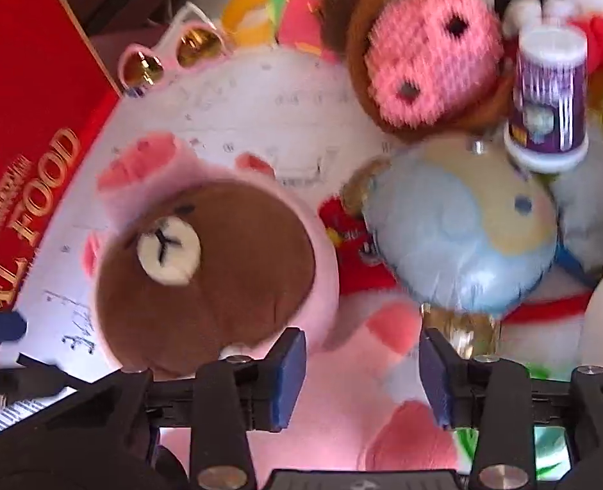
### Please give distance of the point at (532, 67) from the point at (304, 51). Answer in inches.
Around 10.9 in, point to point.

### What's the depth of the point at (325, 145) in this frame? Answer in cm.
It's about 35.9 cm away.

